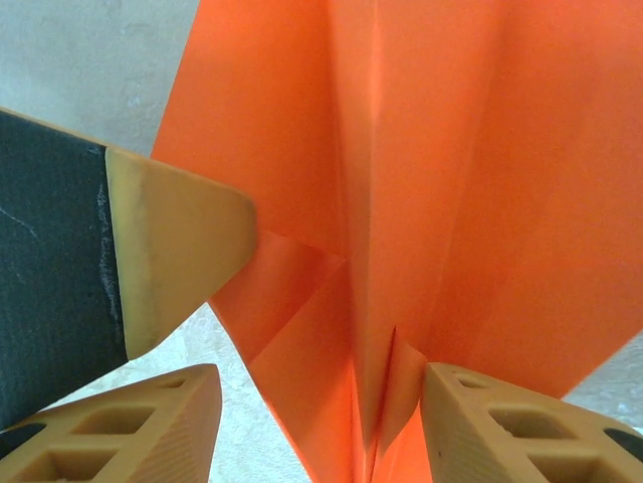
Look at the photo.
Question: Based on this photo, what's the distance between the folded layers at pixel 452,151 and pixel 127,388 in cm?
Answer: 8.7

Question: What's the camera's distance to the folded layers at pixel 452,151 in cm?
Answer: 9.4

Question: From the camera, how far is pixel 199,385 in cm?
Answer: 7.9

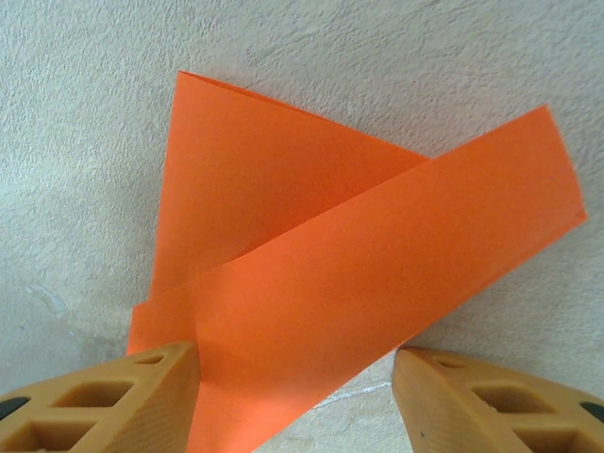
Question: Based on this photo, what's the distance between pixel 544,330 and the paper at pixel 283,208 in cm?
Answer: 5.9

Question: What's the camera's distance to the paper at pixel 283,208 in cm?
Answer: 7.5

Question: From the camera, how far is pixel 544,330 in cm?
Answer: 7.6

